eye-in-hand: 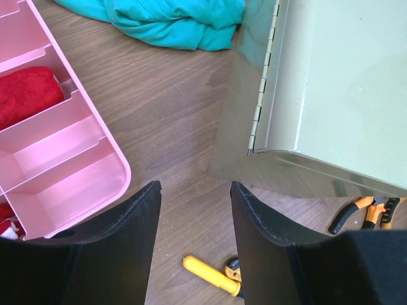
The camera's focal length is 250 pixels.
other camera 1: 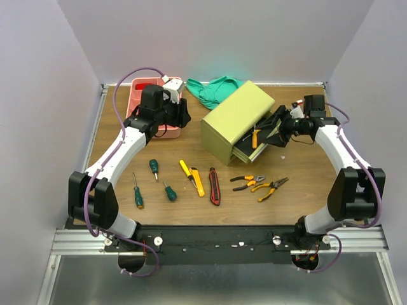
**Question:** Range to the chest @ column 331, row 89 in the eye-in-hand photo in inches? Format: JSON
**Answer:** {"answer_in": 7.2}

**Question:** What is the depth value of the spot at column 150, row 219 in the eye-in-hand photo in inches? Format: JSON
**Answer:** {"answer_in": 4.7}

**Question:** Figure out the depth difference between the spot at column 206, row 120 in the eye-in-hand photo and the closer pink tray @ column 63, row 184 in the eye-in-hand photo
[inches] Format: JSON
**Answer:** {"answer_in": 2.2}

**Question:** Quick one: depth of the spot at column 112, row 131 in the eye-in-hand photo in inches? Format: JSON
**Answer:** {"answer_in": 13.4}

